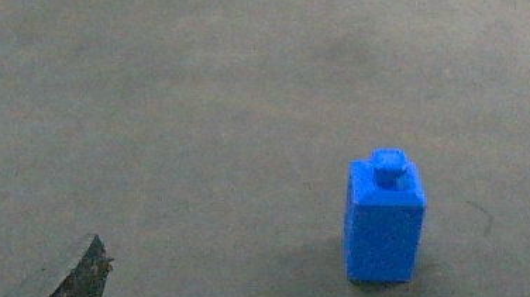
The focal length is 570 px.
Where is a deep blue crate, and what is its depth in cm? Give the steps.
Position in the image: (386, 200)
Opposite edges: (346, 216), (423, 216)
Size in pixels = 423 − 346 = 77 px
Real size ≈ 4.9 cm
Distance from the camera = focal length × real size / size in pixels = 570 × 4.9 / 77 = 36.3 cm
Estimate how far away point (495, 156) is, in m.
0.54
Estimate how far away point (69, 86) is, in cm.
63.1
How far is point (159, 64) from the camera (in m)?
0.69
